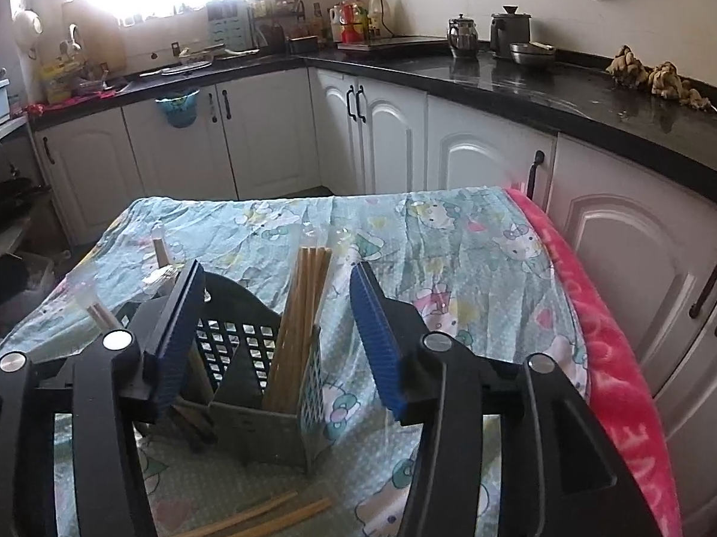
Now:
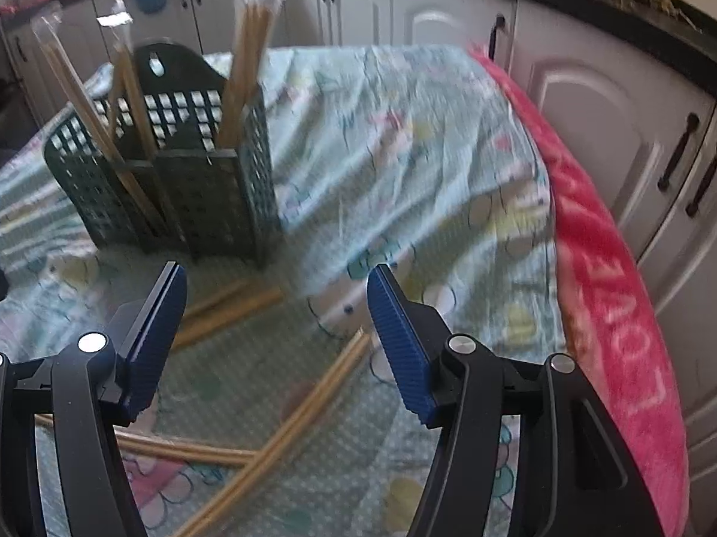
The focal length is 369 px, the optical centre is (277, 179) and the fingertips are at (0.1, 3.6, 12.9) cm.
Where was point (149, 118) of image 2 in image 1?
[198, 345]
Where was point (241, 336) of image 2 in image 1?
out of view
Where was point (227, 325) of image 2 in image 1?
[279, 530]
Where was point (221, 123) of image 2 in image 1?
[275, 361]
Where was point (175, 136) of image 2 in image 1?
[228, 371]
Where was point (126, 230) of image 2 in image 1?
[174, 432]
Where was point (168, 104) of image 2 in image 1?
[216, 328]
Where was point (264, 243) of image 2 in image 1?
[313, 456]
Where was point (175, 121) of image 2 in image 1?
[225, 347]
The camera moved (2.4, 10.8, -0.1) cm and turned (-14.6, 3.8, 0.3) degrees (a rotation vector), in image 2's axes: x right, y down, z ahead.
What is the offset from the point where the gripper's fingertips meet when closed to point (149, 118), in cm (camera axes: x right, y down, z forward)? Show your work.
In image 1: (198, 345)
Lens distortion: too large to triangulate
Depth by eye: about 29.7 cm
Right of the camera: about -10.9 cm
Down from the camera: about -5.2 cm
From the fingertips = (right, down, depth) - fingertips = (-10.9, -5.2, 29.7) - (0.1, 3.6, 12.9) = (-11.0, -8.8, 16.8) cm
Between the fingers? no
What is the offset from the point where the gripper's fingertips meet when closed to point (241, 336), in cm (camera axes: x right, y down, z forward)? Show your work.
In image 1: out of view, so can't triangulate
Depth by eye: about 23.6 cm
Right of the camera: about -2.5 cm
Down from the camera: about 10.8 cm
From the fingertips = (right, down, depth) - fingertips = (-2.5, 10.8, 23.6) - (0.1, 3.6, 12.9) = (-2.6, 7.2, 10.7) cm
Between the fingers? no
